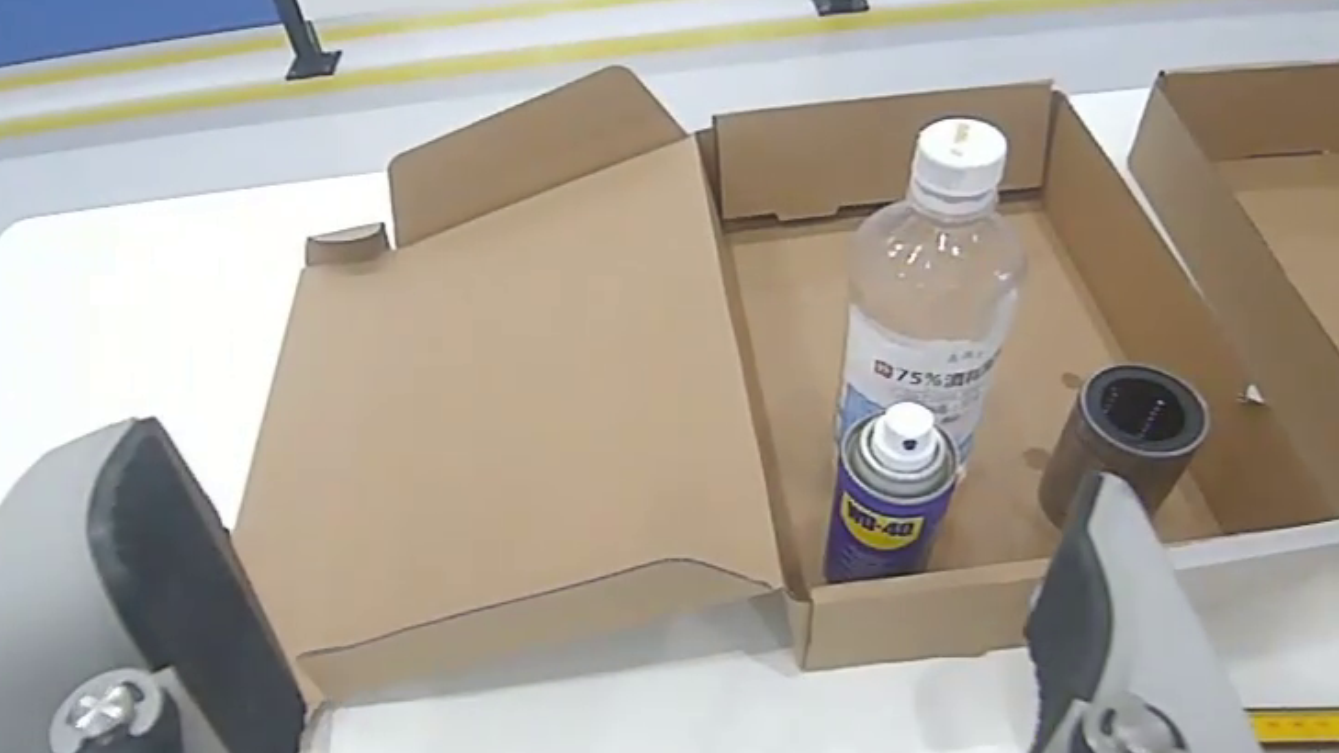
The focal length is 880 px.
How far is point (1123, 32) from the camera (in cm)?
216.6
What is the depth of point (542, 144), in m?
0.528
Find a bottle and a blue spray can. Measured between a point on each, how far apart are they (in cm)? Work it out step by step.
Bottle: at (937, 261), depth ≈ 31.7 cm
Blue spray can: at (897, 463), depth ≈ 31.6 cm
Difference in the image plane ≈ 7.5 cm
Depth difference = 31.7 - 31.6 = 0.1 cm
Total distance = sqrt(difference in the image plane^2 + depth difference^2) = sqrt(7.5^2 + 0.1^2) = 7.5 cm
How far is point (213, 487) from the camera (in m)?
0.473
